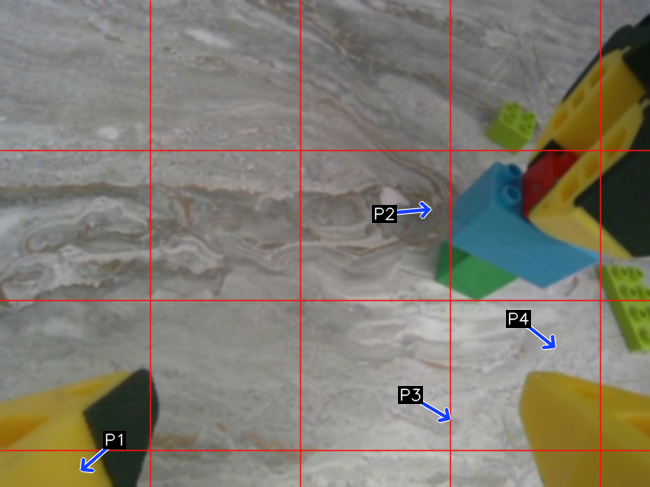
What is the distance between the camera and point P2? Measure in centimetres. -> From the lens, point P2 is about 28.0 centimetres away.
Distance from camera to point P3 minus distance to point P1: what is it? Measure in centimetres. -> The depth of point P3 exceeds that of point P1 by 14.3 centimetres.
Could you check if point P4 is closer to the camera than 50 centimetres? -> yes
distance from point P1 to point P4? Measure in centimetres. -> Measured in 3D, the distance from point P1 to point P4 is 26.8 centimetres.
